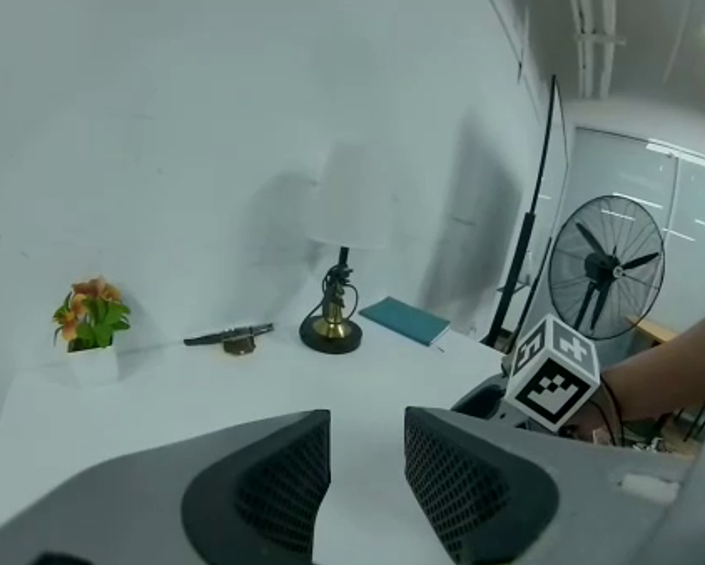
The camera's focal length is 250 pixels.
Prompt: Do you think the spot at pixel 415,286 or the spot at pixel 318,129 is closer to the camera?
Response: spot at pixel 318,129

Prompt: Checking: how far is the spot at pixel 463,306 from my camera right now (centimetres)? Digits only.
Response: 147.4

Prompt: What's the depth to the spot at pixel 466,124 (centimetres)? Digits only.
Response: 86.9

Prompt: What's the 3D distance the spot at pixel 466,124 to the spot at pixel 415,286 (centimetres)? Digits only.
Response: 70.9

